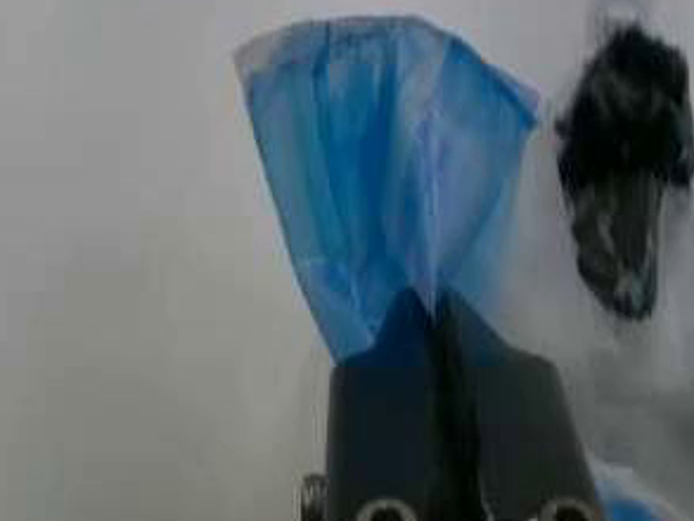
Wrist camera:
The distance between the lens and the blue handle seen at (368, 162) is 13.8 cm.
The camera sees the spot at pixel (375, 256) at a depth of 13.5 cm.
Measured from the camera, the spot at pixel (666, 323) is 45.6 cm away.
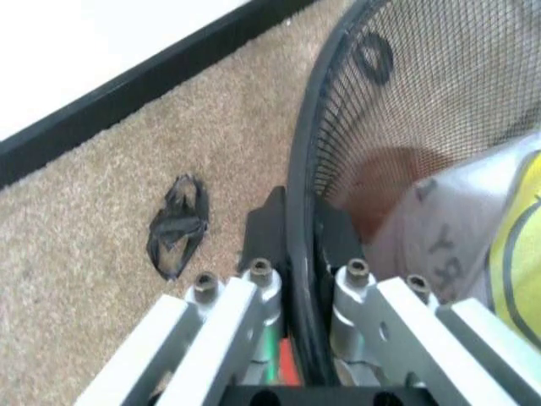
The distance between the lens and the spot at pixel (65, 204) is 33.2 cm.
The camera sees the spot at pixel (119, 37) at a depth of 29.1 cm.
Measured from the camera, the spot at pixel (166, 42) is 32.6 cm away.
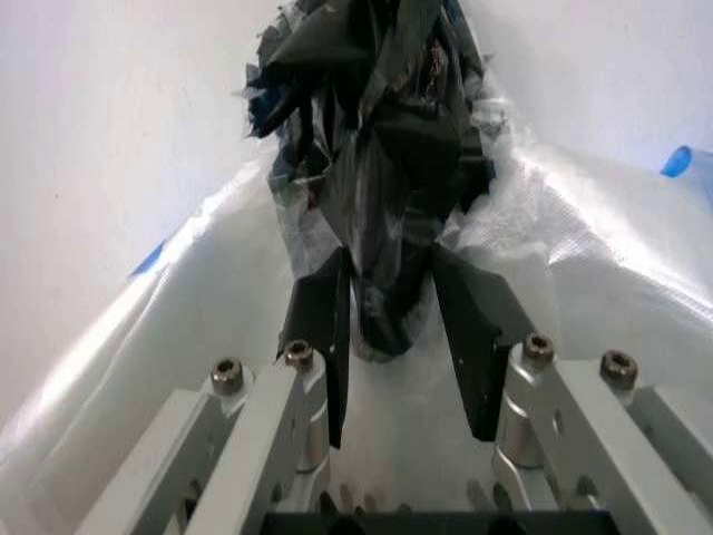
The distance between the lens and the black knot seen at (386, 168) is 11.5 cm.
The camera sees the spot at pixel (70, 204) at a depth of 22.8 cm.
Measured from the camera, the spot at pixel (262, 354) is 16.1 cm away.
